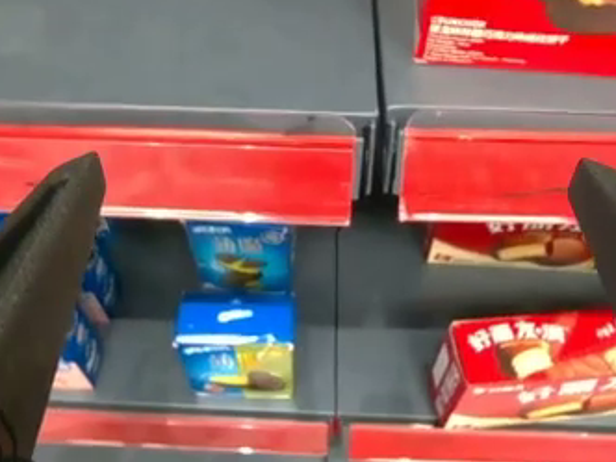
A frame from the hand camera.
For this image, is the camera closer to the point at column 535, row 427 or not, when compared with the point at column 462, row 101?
No
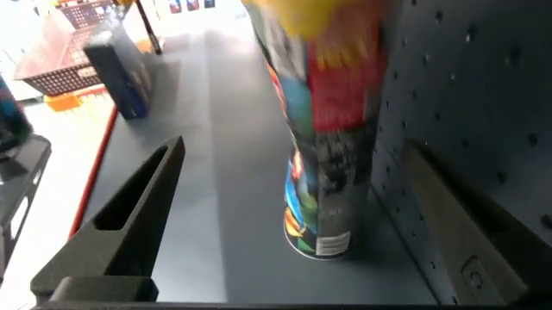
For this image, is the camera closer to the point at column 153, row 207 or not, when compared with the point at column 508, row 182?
Yes
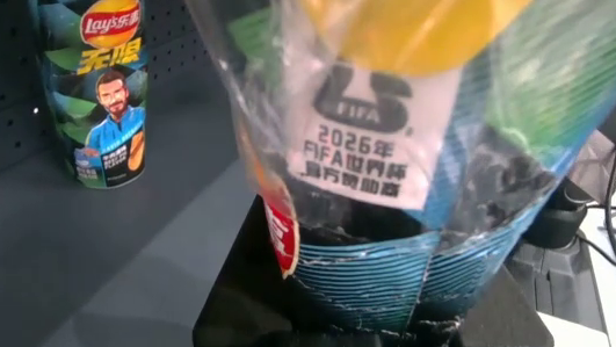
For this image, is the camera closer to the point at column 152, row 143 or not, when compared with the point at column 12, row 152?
No
